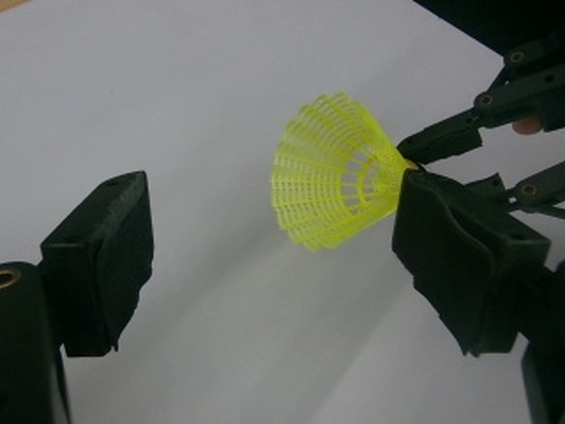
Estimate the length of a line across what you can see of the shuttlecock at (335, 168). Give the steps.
Real span ≈ 6.4 cm
Endpoints: (275, 216), (384, 131)
Span in the image = sqrt((384 - 275)^2 + (216 - 131)^2) = 138 px
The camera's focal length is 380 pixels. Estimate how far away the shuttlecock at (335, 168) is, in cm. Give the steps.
Distance = focal length * real span / span in the image = 380 * 6.4 / 138 = 17.6 cm
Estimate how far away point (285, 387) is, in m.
0.219
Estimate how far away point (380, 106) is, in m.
0.343
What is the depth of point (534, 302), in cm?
7.0
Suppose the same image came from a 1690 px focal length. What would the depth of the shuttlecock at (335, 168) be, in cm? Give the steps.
Distance = focal length * real span / span in the image = 1690 * 6.4 / 138 = 78.4 cm
